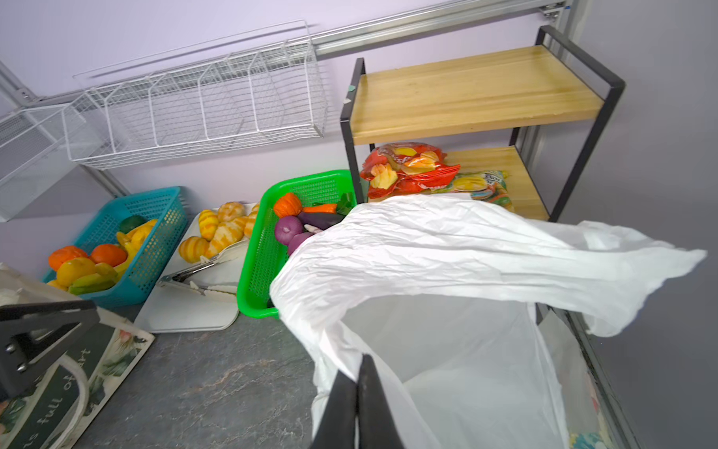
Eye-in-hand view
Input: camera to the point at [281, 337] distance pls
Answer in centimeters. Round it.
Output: about 55 cm
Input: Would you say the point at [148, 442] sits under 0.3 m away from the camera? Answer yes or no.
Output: no
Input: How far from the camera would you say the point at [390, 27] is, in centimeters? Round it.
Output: about 48 cm
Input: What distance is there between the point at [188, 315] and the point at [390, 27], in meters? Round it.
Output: about 0.72 m
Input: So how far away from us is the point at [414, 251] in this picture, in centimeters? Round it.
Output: about 16 cm
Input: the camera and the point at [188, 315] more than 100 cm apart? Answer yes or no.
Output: no
